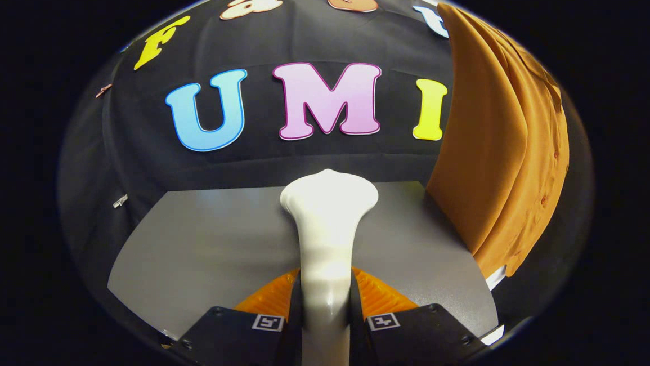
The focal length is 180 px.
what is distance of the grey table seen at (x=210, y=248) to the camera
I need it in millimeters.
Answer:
Roughly 188 mm.
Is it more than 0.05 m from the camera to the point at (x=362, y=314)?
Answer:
Yes.
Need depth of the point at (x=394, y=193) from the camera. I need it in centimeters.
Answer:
Roughly 27.3 cm.
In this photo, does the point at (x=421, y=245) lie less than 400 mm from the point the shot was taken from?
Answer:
Yes.
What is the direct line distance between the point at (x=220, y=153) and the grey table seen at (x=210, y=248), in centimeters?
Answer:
Roughly 51.3 cm.
